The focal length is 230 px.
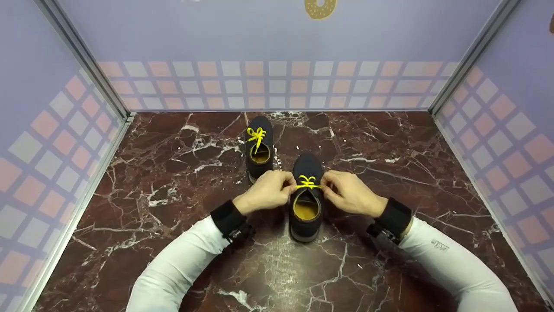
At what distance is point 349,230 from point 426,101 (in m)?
0.636

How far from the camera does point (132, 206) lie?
2.027 feet

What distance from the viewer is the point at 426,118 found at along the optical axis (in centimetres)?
85.0

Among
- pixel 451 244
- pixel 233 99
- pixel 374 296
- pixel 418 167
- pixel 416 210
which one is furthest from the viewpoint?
pixel 233 99

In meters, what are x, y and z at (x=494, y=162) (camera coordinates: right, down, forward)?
(0.641, 0.005, 0.677)

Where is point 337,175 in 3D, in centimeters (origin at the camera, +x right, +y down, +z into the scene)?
(14.1, 3.6, 54.5)

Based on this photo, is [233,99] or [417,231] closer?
[417,231]

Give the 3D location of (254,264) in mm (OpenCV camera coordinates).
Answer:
(-59, 245, 536)

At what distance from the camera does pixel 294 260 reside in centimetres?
54.4

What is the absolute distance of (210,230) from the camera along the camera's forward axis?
0.452m

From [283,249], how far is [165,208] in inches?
13.17

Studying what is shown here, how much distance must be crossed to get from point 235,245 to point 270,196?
17.7 centimetres

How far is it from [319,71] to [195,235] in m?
0.640

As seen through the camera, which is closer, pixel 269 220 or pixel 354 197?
pixel 354 197

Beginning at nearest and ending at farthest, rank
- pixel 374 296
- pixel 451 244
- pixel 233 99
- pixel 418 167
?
pixel 451 244
pixel 374 296
pixel 418 167
pixel 233 99

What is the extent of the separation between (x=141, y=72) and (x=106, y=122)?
0.730ft

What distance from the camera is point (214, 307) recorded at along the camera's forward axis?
0.480 meters

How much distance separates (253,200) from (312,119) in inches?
18.22

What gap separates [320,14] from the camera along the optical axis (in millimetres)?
644

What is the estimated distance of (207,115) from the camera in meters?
0.842

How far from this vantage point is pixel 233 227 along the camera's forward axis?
1.547 feet

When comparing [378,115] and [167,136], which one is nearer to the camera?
[167,136]

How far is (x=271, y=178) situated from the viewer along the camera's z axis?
52.0cm
